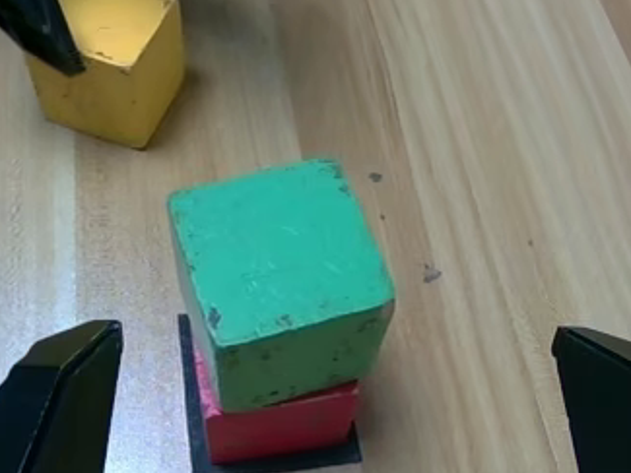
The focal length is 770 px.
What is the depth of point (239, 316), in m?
0.16
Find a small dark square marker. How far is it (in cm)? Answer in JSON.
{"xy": [323, 456], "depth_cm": 22.9}
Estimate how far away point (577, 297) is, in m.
0.26
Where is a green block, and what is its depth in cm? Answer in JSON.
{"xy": [280, 280], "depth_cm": 16.9}
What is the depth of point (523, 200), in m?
0.28
